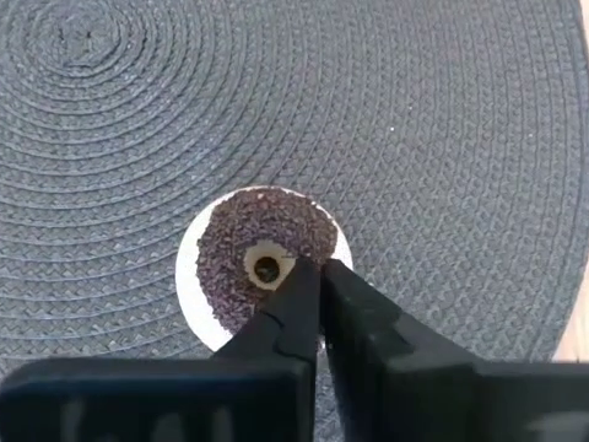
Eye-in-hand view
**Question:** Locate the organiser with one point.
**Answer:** Not in the image.

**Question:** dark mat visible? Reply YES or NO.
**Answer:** YES.

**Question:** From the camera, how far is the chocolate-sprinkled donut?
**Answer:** 0.116 metres.

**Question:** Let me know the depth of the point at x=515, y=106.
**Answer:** 0.146 metres.

